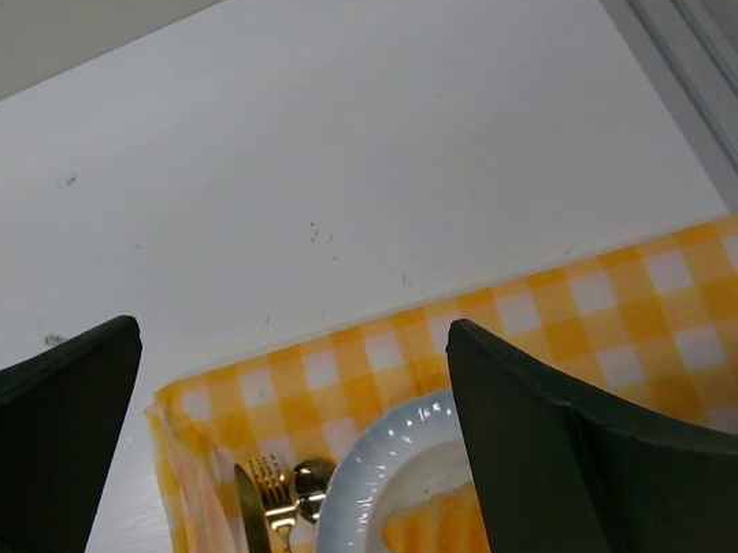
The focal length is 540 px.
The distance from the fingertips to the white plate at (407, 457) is 9.5 in.
